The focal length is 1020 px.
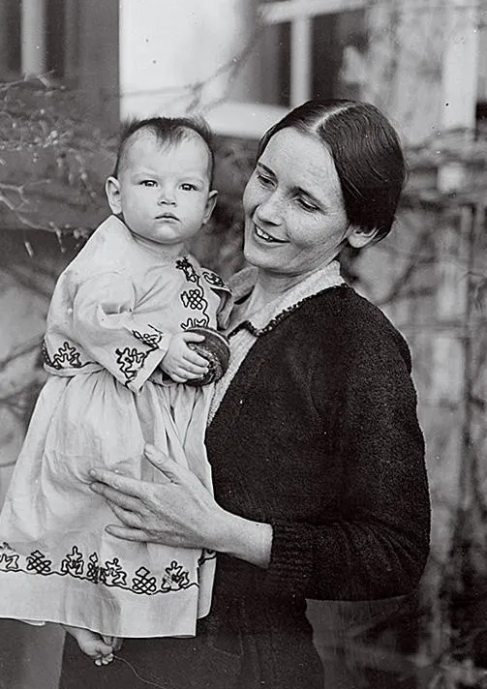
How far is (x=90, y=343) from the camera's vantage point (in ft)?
3.73

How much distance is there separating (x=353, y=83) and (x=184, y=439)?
0.47 m

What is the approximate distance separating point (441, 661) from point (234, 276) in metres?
0.56

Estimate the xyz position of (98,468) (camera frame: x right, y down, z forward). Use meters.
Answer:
(-0.17, 0.14, 1.17)

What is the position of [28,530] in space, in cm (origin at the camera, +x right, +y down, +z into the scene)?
(-25, 22, 120)

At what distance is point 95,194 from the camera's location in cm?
128

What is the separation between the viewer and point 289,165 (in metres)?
1.14

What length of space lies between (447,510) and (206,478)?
32 centimetres

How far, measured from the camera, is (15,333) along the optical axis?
130 cm

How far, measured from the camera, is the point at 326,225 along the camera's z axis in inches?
45.1

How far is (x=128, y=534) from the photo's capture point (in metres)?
1.17

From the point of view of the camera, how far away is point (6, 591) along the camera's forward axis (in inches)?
47.9

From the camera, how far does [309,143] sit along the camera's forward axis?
114 cm

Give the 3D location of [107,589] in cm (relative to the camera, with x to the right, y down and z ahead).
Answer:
(-16, 28, 117)

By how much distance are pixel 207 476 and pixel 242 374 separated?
12 cm

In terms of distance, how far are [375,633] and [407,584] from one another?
95mm

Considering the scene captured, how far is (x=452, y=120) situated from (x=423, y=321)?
0.25 m

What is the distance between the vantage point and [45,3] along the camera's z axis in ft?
4.21
